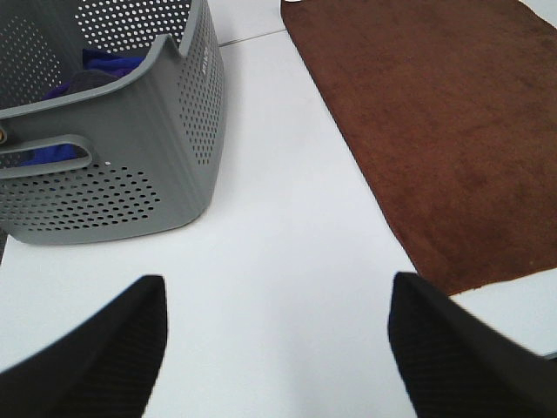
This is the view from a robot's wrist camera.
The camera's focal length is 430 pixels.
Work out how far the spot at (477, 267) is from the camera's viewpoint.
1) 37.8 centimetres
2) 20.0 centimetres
1)
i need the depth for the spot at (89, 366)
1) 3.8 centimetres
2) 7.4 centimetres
2)
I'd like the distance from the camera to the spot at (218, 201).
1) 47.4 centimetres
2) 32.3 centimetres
1)
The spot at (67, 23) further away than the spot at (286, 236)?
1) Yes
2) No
1)
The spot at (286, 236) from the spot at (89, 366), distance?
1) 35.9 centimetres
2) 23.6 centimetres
1)
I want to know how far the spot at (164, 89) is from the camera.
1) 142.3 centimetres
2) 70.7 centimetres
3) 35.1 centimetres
3)
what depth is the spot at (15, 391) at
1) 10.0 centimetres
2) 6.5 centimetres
2)
